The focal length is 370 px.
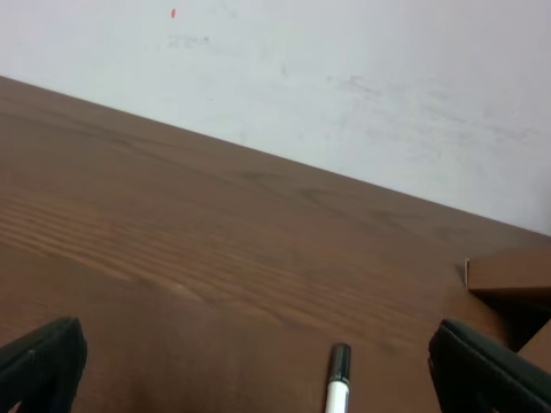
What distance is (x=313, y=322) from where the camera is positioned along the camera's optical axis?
13.39 inches

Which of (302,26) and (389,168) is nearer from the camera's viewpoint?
(302,26)

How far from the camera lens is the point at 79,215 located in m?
0.371

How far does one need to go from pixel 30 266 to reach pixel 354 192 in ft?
1.472

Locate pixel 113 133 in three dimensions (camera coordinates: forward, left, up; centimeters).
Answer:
(53.9, 24.1, 10.8)

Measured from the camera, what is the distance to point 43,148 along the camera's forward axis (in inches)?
17.94

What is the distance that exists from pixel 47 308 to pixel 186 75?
16.48 inches

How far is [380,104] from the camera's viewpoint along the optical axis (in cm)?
57.3

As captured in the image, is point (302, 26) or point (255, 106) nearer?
point (302, 26)

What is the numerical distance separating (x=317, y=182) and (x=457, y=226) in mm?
228

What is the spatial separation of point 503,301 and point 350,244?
0.572ft

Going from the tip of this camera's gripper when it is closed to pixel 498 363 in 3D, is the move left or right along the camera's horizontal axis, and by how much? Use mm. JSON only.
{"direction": "right", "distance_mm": 49}

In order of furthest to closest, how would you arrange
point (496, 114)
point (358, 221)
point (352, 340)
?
point (496, 114) → point (358, 221) → point (352, 340)

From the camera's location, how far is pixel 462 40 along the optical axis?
1.711ft

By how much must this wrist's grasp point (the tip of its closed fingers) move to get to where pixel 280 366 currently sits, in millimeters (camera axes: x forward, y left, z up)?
(196, -10, -91)

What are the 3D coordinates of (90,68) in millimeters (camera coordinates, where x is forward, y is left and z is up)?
(587, 302, 225)

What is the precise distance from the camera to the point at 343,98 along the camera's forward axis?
0.573m

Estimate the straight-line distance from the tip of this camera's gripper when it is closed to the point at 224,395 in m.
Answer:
0.193

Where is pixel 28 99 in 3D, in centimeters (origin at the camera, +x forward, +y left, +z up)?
(55.6, 38.6, 16.8)

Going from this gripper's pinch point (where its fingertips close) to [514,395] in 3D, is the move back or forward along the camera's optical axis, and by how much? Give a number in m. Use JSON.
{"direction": "back", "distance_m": 0.027}

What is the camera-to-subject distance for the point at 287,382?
281mm

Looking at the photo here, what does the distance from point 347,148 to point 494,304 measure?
0.989ft

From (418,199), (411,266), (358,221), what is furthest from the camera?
(418,199)

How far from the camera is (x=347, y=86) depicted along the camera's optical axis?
0.565m

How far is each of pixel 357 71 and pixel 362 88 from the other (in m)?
0.026

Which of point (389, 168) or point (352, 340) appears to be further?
point (389, 168)

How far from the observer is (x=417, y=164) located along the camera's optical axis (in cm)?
61.2
